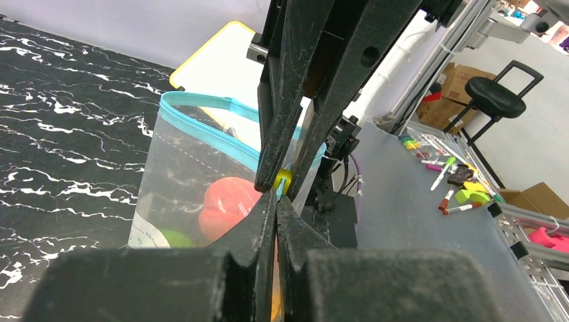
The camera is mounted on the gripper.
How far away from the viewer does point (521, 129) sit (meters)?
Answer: 2.26
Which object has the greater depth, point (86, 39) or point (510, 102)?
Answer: point (510, 102)
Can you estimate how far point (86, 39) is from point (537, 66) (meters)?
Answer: 2.94
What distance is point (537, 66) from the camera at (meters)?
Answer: 2.22
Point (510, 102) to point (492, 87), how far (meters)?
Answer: 0.14
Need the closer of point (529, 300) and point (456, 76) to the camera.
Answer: point (529, 300)
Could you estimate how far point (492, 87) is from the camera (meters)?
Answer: 1.67
